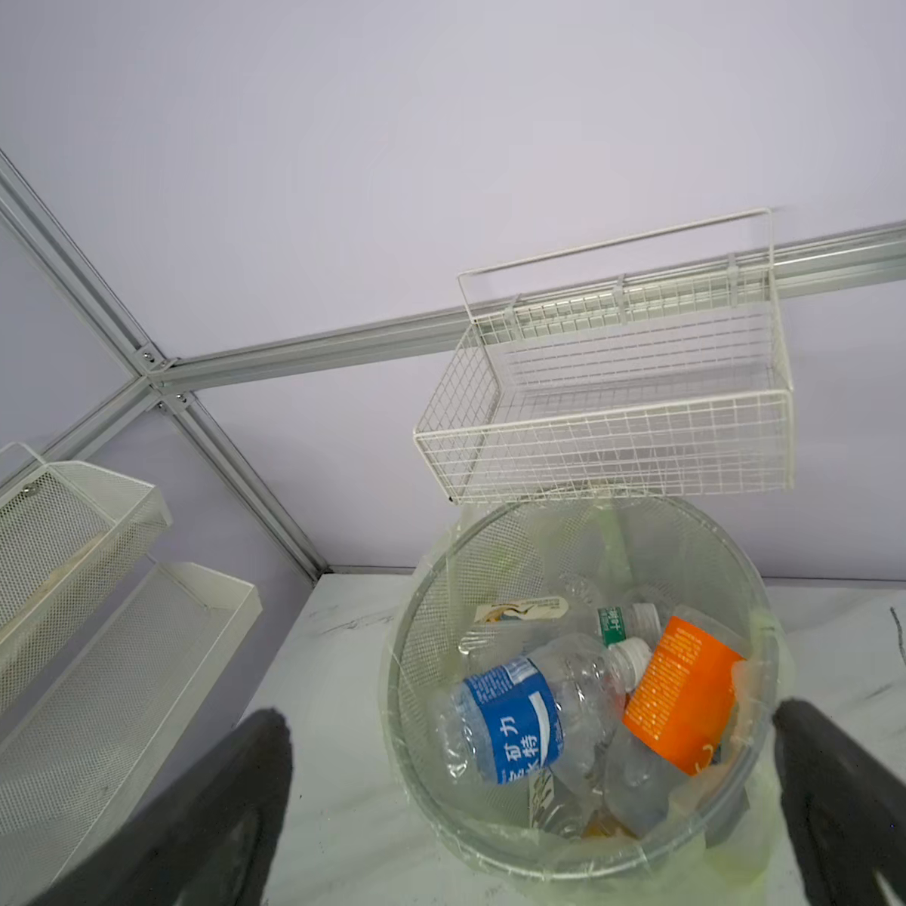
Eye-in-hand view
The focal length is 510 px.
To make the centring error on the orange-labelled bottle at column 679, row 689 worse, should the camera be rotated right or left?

Left.

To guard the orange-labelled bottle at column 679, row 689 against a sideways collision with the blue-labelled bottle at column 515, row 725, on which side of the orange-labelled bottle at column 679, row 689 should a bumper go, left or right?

Left.

